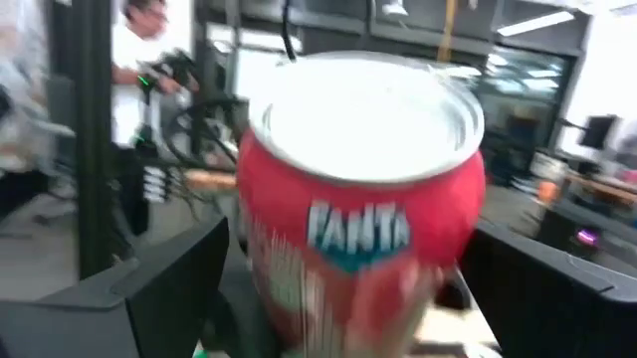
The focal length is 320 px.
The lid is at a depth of 88 mm.
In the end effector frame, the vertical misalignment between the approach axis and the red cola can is 35 mm up.
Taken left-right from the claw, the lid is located 2 mm to the right.
